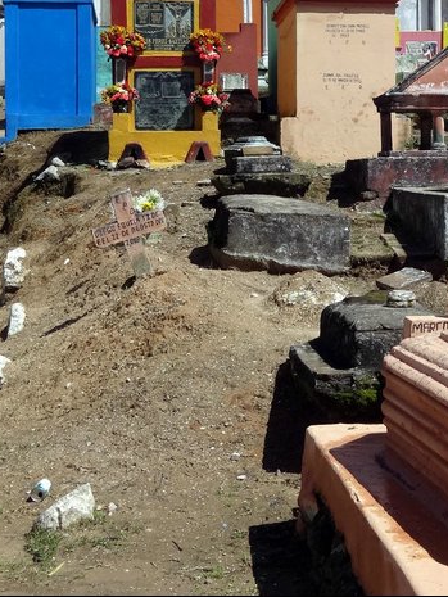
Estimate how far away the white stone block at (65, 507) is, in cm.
403.9
